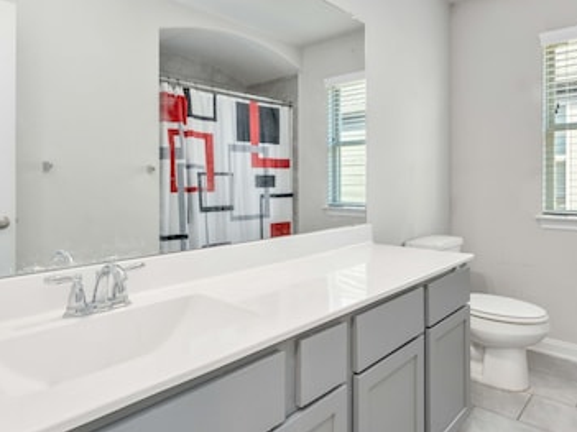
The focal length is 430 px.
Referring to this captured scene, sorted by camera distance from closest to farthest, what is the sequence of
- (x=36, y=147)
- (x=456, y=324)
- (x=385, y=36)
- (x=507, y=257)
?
(x=36, y=147) < (x=456, y=324) < (x=385, y=36) < (x=507, y=257)

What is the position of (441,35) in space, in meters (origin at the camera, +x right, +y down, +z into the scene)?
(1.06, -1.25, 2.77)

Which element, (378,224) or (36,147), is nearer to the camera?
(36,147)

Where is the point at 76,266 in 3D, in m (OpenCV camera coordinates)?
(-0.57, 0.13, 1.23)

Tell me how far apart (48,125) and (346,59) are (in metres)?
1.34

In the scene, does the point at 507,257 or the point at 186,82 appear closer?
the point at 186,82

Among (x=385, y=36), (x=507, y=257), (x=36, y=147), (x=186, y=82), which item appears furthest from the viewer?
(x=507, y=257)

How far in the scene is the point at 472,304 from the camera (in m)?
2.34

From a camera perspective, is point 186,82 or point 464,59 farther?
point 464,59

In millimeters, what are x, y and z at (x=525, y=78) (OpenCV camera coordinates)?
(1527, -891, 2562)

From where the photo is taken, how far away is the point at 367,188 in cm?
216

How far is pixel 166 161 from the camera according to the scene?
1.42 m

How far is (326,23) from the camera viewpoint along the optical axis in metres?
1.89

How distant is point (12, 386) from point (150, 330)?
0.37m

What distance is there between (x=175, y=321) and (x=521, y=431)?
166cm

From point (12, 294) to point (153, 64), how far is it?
2.43ft

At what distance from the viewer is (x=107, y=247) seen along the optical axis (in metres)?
1.30

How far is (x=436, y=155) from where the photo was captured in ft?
9.12

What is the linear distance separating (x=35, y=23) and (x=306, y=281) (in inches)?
42.4

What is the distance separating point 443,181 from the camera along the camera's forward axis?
2876 millimetres

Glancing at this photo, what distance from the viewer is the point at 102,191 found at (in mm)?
1281

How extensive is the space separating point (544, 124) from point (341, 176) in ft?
4.91

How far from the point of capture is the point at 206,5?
1478 millimetres
